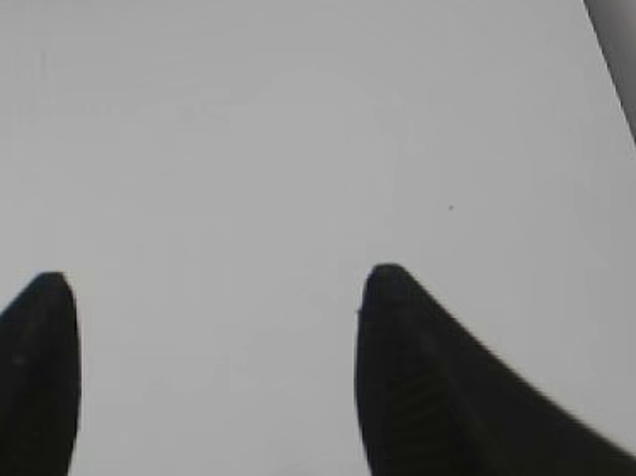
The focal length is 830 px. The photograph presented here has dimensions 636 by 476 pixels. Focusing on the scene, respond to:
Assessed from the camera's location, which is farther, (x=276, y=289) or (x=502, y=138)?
(x=502, y=138)

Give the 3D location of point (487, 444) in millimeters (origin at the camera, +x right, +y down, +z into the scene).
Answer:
(15, 18, 80)

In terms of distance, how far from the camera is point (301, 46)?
1.505ft

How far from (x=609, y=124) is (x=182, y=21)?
0.791ft

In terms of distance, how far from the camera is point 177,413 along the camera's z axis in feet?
1.113

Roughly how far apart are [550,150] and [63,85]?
0.257m

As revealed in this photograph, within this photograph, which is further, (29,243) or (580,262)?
(580,262)

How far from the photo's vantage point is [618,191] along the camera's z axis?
0.449 m

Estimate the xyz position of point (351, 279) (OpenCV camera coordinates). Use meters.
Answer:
(0.015, 0.019, 0.388)

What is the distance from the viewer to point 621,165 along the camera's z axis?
0.459m

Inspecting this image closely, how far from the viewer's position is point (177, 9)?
455 mm

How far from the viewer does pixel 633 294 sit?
41.7 centimetres

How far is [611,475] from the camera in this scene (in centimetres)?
7.6

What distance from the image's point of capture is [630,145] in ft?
1.539

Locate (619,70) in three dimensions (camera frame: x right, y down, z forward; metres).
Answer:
(0.180, -0.101, 0.517)

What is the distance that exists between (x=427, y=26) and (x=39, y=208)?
9.78 inches

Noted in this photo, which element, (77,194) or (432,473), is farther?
(77,194)

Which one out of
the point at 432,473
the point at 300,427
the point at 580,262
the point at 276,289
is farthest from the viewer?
the point at 580,262

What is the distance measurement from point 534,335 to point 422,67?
0.530 feet

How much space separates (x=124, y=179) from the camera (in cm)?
38.9

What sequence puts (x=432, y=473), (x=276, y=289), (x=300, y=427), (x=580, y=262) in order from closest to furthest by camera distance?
1. (x=432, y=473)
2. (x=300, y=427)
3. (x=276, y=289)
4. (x=580, y=262)

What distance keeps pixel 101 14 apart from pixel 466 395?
1.318ft

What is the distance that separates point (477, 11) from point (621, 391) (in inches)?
9.20
